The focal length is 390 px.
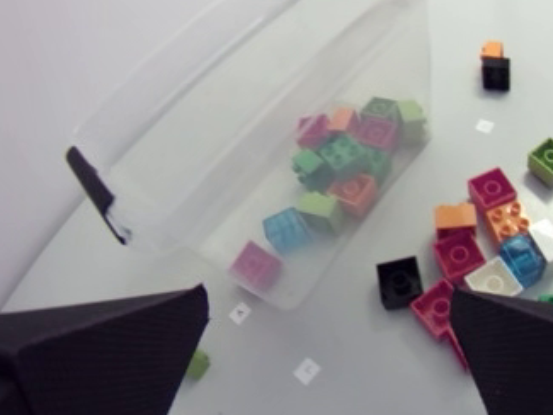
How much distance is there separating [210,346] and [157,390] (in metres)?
0.270

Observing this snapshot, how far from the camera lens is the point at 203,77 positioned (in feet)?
1.105

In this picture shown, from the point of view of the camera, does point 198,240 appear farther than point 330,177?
No

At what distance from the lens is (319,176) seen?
0.817ft

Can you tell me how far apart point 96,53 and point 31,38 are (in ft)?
0.358

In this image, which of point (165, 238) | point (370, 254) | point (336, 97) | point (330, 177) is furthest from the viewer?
point (370, 254)

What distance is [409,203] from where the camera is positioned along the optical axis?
1.069 feet

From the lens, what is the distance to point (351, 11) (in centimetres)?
32.8

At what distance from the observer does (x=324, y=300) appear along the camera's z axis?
309mm

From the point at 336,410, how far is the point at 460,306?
19.8 cm

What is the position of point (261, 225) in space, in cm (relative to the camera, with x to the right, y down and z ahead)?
(-0.9, 1.1, 23.1)

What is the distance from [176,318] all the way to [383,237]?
0.257 meters

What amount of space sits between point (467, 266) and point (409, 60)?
16.1cm

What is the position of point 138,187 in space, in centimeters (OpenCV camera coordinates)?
(-12.4, -1.7, 33.0)

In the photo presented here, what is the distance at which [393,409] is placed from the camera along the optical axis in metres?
0.237

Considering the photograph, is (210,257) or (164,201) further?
(164,201)

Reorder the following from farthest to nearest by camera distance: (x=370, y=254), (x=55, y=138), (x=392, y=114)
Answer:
(x=55, y=138) → (x=370, y=254) → (x=392, y=114)

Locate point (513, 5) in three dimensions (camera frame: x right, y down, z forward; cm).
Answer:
(33.4, -29.6, 42.6)

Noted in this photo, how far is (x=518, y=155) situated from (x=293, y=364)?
0.271 meters

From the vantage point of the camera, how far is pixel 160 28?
1.815 feet

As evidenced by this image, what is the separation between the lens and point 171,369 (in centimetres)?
8.4

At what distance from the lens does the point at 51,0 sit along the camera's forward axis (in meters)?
0.423
